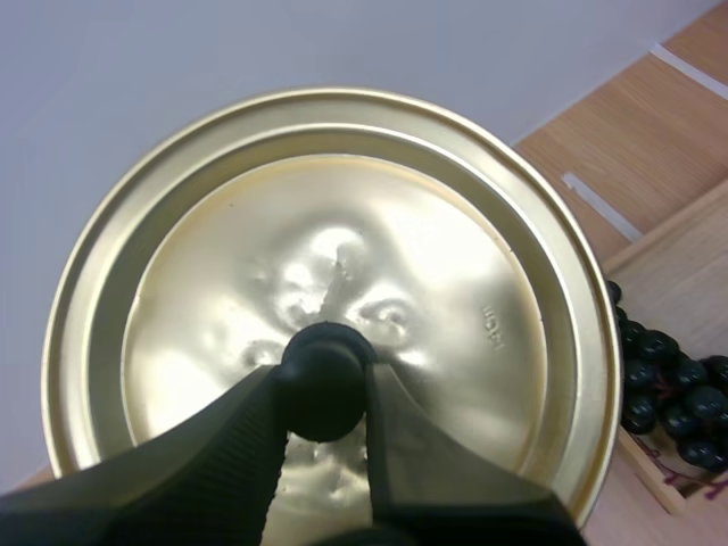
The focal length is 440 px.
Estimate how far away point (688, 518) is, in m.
0.297
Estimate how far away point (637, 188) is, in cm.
39.4
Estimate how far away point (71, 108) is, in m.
0.197
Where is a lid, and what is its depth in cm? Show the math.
Position in the image: (362, 209)
Opposite edges: (68, 268), (612, 320)
Span in the image = sqrt((612 - 68)^2 + (320 - 268)^2) = 546 px
True span: about 18.0 cm
Distance = focal length * true span / span in the image = 440 * 18.0 / 546 = 14.5 cm
